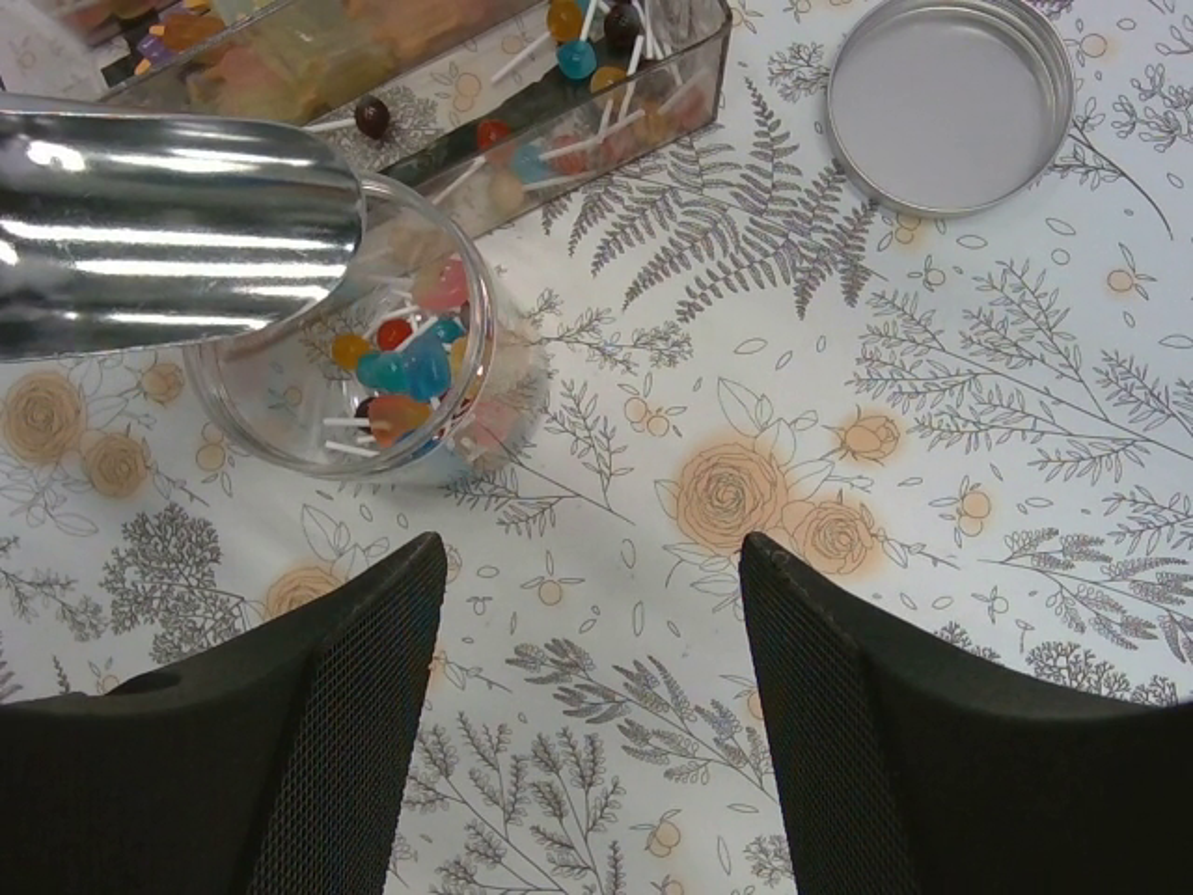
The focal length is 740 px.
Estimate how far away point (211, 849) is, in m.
0.064
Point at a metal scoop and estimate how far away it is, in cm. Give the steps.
Pixel: (179, 228)
Endpoints: (182, 116), (182, 342)
Size in the image = 342 - 116 = 226 px
Physical size: about 4.6 cm
Distance from the camera = focal length * physical size / size in the image = 740 * 4.6 / 226 = 15.1 cm
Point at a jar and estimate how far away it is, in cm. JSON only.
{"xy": [274, 386], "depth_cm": 30.1}
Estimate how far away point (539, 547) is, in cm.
28.2
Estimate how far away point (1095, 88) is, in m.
0.270
